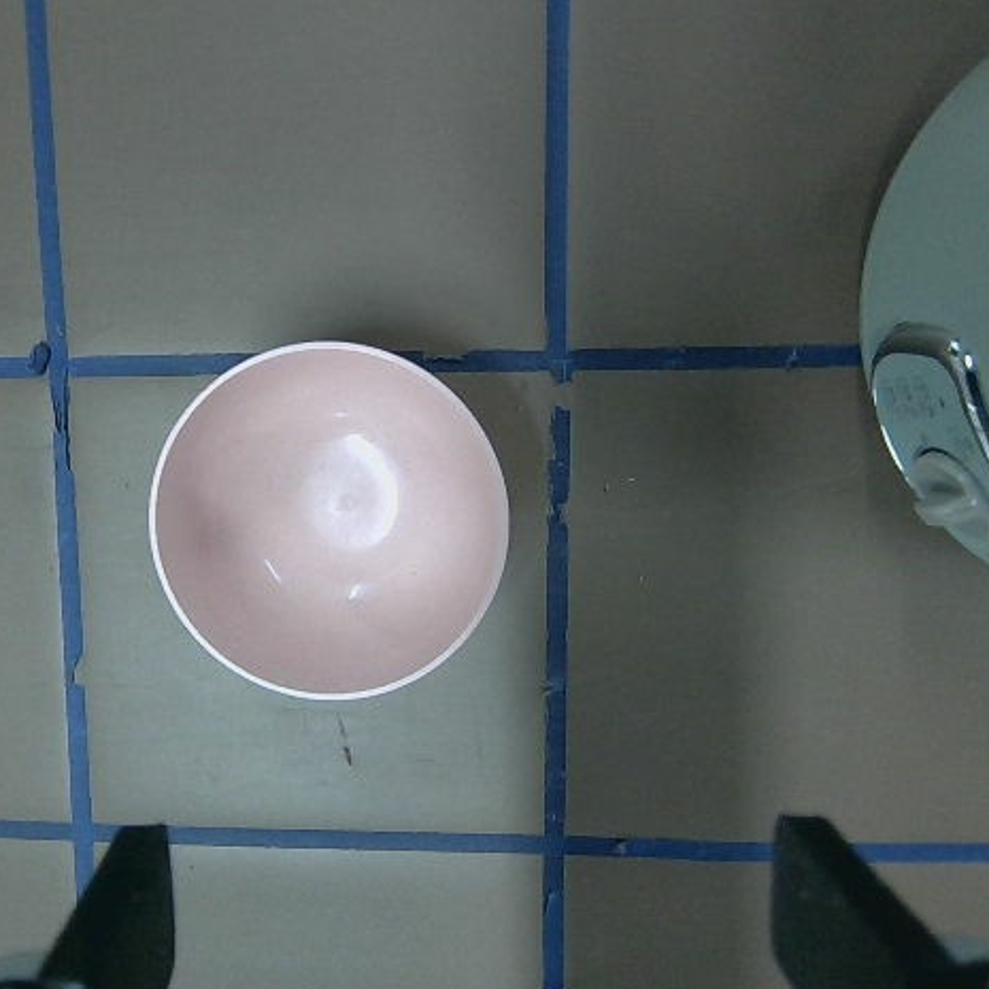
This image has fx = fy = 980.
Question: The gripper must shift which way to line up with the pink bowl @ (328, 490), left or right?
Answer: Left

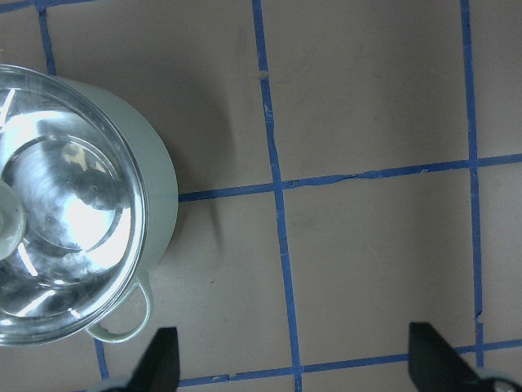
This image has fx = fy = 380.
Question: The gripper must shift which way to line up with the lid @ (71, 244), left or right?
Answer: Left

